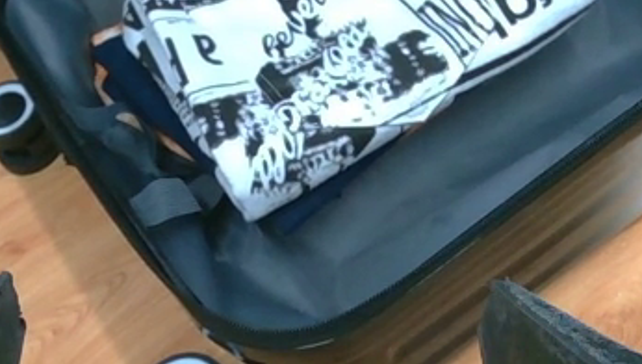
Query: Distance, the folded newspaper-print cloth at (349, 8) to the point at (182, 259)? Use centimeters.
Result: about 17.8 cm
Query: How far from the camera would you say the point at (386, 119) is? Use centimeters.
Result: about 41.5 cm
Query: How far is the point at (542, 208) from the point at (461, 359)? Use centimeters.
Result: about 11.4 cm
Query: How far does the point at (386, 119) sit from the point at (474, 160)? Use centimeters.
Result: about 8.3 cm
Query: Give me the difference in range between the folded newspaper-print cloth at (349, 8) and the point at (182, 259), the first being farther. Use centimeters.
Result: about 7.6 cm
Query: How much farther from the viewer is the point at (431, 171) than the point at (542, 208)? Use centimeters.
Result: about 12.2 cm
